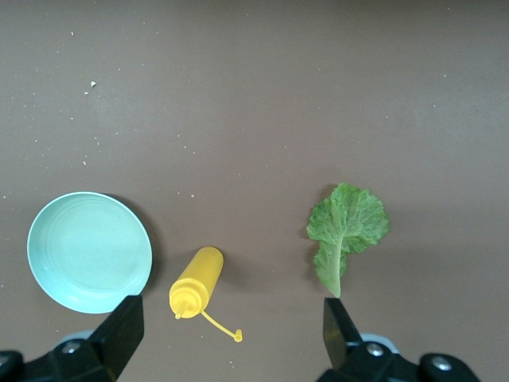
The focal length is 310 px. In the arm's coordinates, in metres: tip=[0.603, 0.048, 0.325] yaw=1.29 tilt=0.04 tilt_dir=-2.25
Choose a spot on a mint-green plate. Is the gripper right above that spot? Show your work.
Mint-green plate: pixel (89, 250)
Spot straight below the gripper: (254, 209)
Error right in the picture ≈ -0.271 m
Error up in the picture ≈ -0.066 m
Picture right, in the arm's axes = (cos(yaw), sin(yaw)) = (cos(1.29), sin(1.29)) = (0.277, 0.961)
Picture up, in the arm's axes = (-sin(yaw), cos(yaw)) = (-0.961, 0.277)
Move = error right × picture right + error up × picture up = -0.271 × (0.277, 0.961) + (-0.066) × (-0.961, 0.277) = (-0.012, -0.279) m
Target = tip + move = (0.603, 0.048) + (-0.012, -0.279) = (0.591, -0.231) m
Length of the move = √((-0.012)² + (-0.279)²) = 0.279 m
Lined up (within 0.02 m)? 0.279 ≥ 0.02, so no
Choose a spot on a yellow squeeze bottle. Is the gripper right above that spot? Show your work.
Yellow squeeze bottle: pixel (192, 290)
Spot straight below the gripper: (254, 209)
Error right in the picture ≈ -0.069 m
Error up in the picture ≈ -0.072 m
Picture right, in the arm's axes = (cos(yaw), sin(yaw)) = (cos(1.29), sin(1.29)) = (0.277, 0.961)
Picture up, in the arm's axes = (-sin(yaw), cos(yaw)) = (-0.961, 0.277)
Move = error right × picture right + error up × picture up = -0.069 × (0.277, 0.961) + (-0.072) × (-0.961, 0.277) = (0.050, -0.086) m
Target = tip + move = (0.603, 0.048) + (0.050, -0.086) = (0.653, -0.038) m
Length of the move = √(0.050² + (-0.086)²) = 0.099 m
Lined up (within 0.02 m)? 0.099 ≥ 0.02, so no
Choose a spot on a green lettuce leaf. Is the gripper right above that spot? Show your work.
Green lettuce leaf: pixel (348, 222)
Spot straight below the gripper: (254, 209)
Error right in the picture ≈ 0.144 m
Error up in the picture ≈ -0.019 m
Picture right, in the arm's axes = (cos(yaw), sin(yaw)) = (cos(1.29), sin(1.29)) = (0.277, 0.961)
Picture up, in the arm's axes = (-sin(yaw), cos(yaw)) = (-0.961, 0.277)
Move = error right × picture right + error up × picture up = 0.144 × (0.277, 0.961) + (-0.019) × (-0.961, 0.277) = (0.058, 0.133) m
Target = tip + move = (0.603, 0.048) + (0.058, 0.133) = (0.661, 0.181) m
Length of the move = √(0.058² + 0.133²) = 0.145 m
Lined up (within 0.02 m)? 0.145 ≥ 0.02, so no
